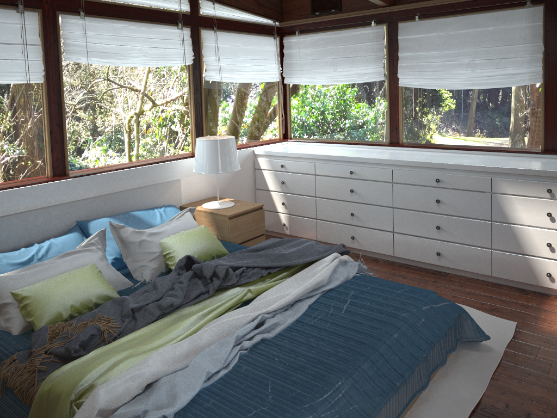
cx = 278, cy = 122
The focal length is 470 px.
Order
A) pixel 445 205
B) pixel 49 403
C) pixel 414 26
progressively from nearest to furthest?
pixel 49 403 → pixel 445 205 → pixel 414 26

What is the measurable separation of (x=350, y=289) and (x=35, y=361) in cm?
166

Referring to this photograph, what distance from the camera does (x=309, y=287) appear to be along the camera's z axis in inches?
104

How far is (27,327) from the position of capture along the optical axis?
243cm

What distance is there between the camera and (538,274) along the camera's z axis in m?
3.33

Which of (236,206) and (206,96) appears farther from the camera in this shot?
(206,96)

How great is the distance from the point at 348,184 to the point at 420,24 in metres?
1.61

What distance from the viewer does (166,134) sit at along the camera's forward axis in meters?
4.21

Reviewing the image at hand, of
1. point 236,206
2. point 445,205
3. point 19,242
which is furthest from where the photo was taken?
point 236,206

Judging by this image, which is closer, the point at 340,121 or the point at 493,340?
the point at 493,340

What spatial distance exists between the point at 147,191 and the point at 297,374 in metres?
2.24

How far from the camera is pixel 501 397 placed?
225cm

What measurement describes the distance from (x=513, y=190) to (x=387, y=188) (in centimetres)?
98

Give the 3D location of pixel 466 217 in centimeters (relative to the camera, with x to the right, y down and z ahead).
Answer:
(144, 72, 363)

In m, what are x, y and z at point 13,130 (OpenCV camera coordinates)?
(-1.79, 0.05, 3.20)

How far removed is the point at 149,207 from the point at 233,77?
63.1 inches

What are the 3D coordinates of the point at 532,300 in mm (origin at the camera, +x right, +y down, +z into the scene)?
(1734, 1211, 3242)

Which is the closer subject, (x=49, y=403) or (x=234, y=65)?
(x=49, y=403)

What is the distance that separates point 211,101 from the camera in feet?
15.2

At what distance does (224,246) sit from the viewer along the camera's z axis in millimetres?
3646

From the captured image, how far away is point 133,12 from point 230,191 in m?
1.89

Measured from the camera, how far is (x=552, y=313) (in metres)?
3.05

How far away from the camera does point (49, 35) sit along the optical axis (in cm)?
338
